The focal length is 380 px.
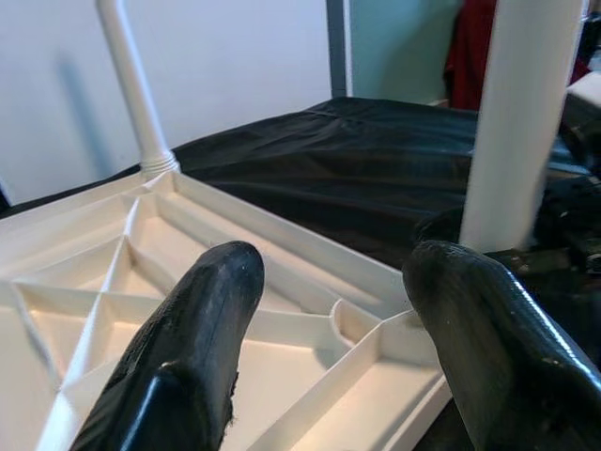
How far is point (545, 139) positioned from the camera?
0.193m

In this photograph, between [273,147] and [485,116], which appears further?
[273,147]

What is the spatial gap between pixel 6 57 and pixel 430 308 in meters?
0.639

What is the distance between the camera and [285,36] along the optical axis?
82.6 centimetres

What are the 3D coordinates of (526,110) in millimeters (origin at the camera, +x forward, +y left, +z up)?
(187, -109, 57)

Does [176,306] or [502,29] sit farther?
[502,29]

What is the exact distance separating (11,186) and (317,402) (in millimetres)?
570

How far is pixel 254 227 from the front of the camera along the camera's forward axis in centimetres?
36.9

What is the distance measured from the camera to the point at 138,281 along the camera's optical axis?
1.028 ft

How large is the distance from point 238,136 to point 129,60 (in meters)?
0.273

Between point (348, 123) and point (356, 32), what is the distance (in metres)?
0.346

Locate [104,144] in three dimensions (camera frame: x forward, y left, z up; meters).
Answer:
(0.611, 0.323, 0.133)

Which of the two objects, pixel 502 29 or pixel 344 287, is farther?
pixel 344 287

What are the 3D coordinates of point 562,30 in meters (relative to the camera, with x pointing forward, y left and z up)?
(0.169, -0.114, 0.087)

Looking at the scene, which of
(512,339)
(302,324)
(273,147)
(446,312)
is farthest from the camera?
(273,147)

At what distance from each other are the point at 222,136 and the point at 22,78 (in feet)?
0.965

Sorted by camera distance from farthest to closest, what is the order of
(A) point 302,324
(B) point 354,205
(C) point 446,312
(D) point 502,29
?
(B) point 354,205 → (A) point 302,324 → (D) point 502,29 → (C) point 446,312

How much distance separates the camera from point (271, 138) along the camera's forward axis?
2.289 feet

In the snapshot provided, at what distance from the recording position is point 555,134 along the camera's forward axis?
19.4cm

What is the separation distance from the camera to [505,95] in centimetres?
18.9

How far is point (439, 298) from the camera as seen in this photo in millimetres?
85

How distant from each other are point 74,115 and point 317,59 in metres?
0.547

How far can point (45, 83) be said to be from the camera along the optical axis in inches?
21.07
